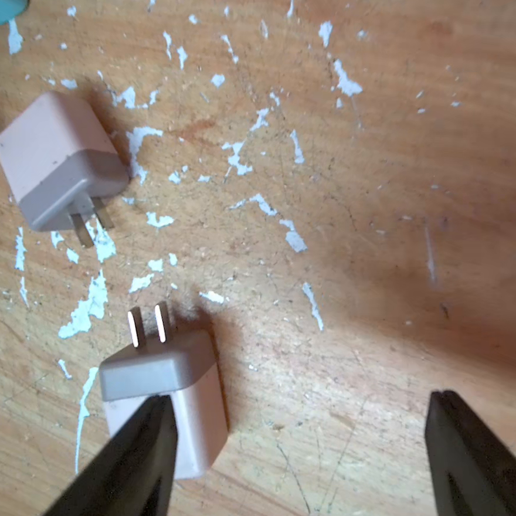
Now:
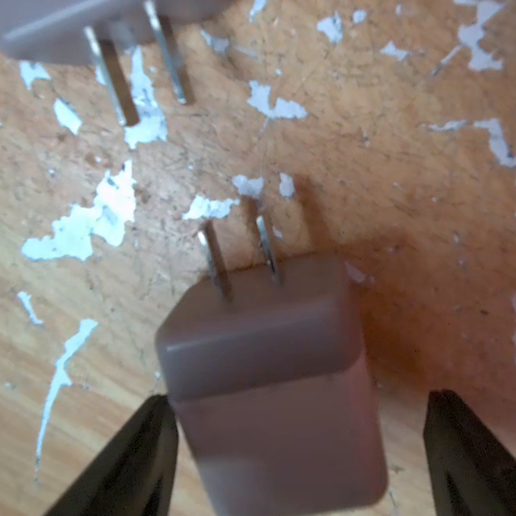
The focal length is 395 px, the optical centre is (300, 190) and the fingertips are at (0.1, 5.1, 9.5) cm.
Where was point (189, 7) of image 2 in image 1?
[106, 189]
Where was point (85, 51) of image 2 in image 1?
[68, 221]
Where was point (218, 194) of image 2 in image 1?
[143, 274]
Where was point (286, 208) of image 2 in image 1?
[176, 271]
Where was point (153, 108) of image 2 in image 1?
[107, 239]
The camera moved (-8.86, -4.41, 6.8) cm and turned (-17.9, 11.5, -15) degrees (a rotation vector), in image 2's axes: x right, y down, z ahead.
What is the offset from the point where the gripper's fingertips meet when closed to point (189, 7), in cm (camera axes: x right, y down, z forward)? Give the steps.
In image 1: (106, 189)
Lens distortion: small
With the camera's turn undone = (106, 189) rotated by (17.9, -11.5, 15) degrees = (1, -22)
Parallax in x = 1 - 189 = -188 px
Pixels from centre = 1 - 300 = -299 px
Depth = (focal length * move right - pixels from centre * move ahead) / parallax = (395 * (-8.86) - (-299) * 6.8) / (-188) = (-3499.7 - (-2033.2)) / (-188) = -1466.5 / (-188) = 7.8 cm
Right of the camera ~ -2.2 cm
Down from the camera ~ -3.4 cm
Offset = (right, down, depth) - fingertips = (-2.2, -3.4, 7.8) - (0.1, 5.1, 9.5) = (-2.3, -8.5, -1.7) cm
Would the fingertips close on that exact spot? no
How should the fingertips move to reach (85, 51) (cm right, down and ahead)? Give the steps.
In image 1: (68, 221)
Lens distortion: small
With the camera's turn undone = (68, 221) rotated by (17.9, -11.5, 15) degrees = (-54, 3)
Parallax in x = -54 - 85 = -139 px
Pixels from centre = -54 - 300 = -354 px
Depth = (focal length * move right - pixels from centre * move ahead) / parallax = (395 * (-8.86) - (-354) * 6.8) / (-139) = (-3499.7 - (-2407.2)) / (-139) = -1092.5 / (-139) = 7.9 cm
Right of the camera ~ -4.3 cm
Down from the camera ~ -2.6 cm
Offset = (right, down, depth) - fingertips = (-4.3, -2.6, 7.9) - (0.1, 5.1, 9.5) = (-4.4, -7.7, -1.6) cm
Would the fingertips close on that exact spot? no
